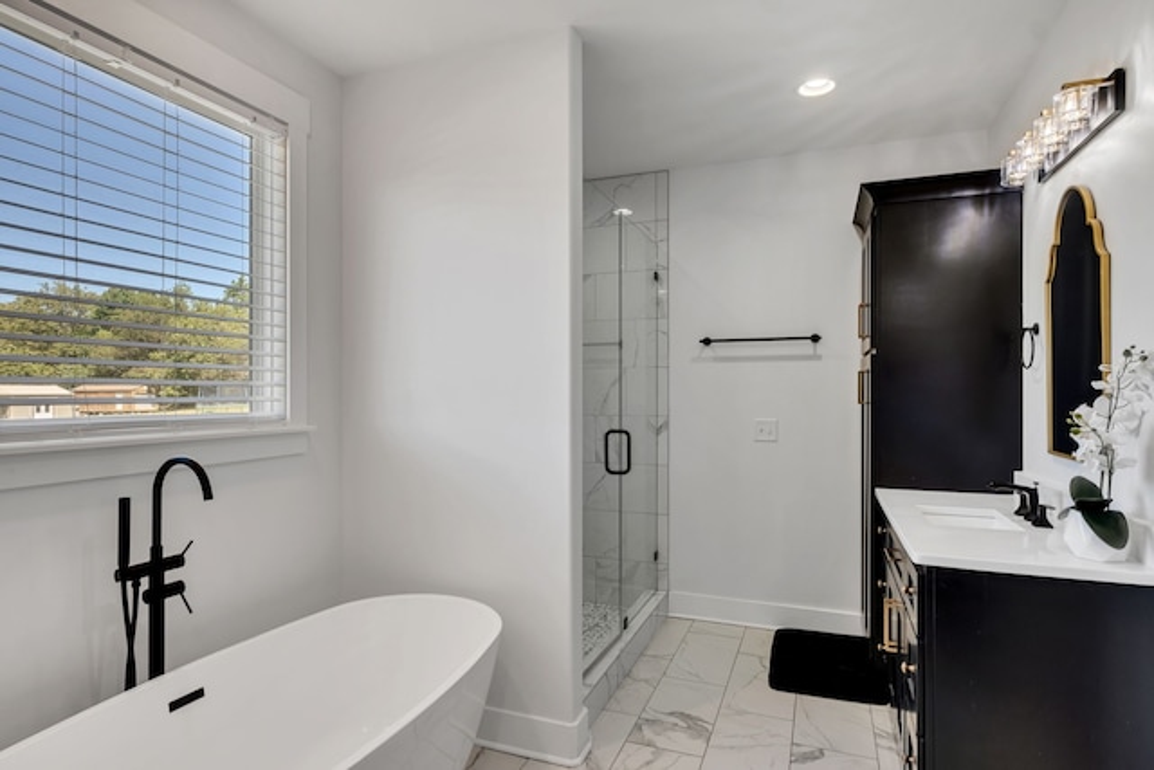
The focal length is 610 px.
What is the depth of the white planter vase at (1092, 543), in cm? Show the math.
Edge pixels: (1061, 527), (1130, 548)
True size: about 17.9 cm
Size in pixels = sqrt((1130 - 1061)^2 + (548 - 527)^2) = 72 px
Distance from the camera = focal length * true size / size in pixels = 610 * 17.9 / 72 = 151.7 cm
